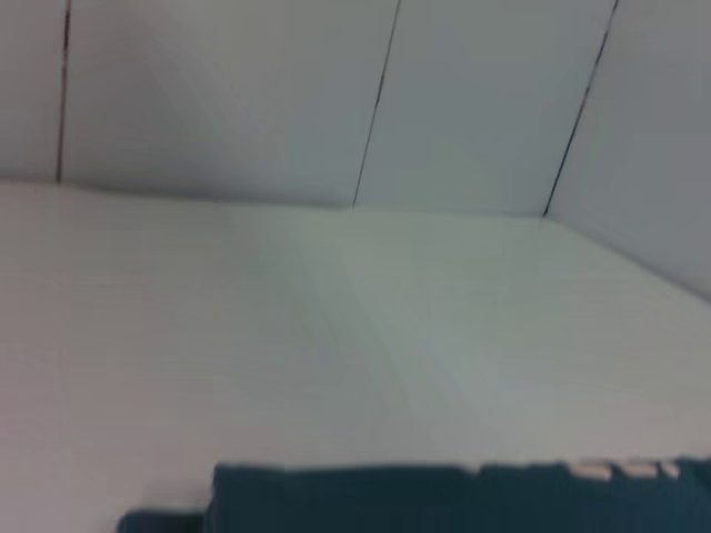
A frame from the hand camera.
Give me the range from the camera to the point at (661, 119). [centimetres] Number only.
97.5
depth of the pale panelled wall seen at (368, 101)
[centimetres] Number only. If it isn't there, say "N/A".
93.0
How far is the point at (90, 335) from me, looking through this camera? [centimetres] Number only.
51.4
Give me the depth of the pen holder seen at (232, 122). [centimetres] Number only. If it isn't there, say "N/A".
N/A
